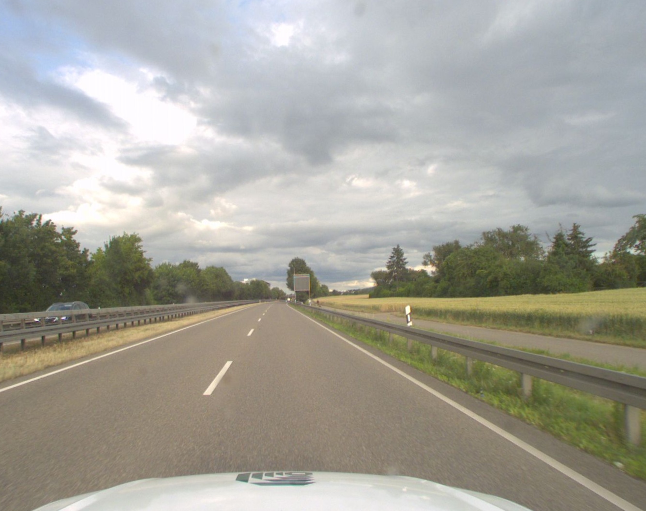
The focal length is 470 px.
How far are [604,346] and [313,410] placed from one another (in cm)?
1403

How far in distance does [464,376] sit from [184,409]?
17.1 ft

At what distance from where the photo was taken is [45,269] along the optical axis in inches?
1478

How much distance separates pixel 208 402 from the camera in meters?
6.65

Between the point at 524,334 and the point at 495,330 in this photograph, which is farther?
the point at 495,330

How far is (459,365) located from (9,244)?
35.4 meters

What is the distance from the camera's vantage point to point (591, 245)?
6695 cm

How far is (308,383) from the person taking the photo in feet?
27.0

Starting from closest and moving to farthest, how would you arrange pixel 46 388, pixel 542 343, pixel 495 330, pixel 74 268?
pixel 46 388 → pixel 542 343 → pixel 495 330 → pixel 74 268

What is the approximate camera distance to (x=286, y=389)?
765 centimetres

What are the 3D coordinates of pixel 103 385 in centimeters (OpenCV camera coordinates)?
(-404, 232, 797)

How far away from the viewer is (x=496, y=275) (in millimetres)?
78575

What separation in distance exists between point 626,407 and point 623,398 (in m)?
0.17

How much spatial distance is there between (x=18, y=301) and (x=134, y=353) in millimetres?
30930

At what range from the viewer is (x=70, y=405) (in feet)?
20.8

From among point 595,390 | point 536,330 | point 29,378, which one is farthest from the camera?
point 536,330

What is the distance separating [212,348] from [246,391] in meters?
7.24

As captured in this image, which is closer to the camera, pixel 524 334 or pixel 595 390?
pixel 595 390

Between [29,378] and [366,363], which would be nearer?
[29,378]

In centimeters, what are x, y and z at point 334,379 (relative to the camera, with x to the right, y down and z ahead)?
(15, 228, 866)

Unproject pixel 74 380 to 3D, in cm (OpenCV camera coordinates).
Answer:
(-479, 236, 831)

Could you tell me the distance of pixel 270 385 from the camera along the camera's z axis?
8116 millimetres

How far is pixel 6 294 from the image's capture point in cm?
3349
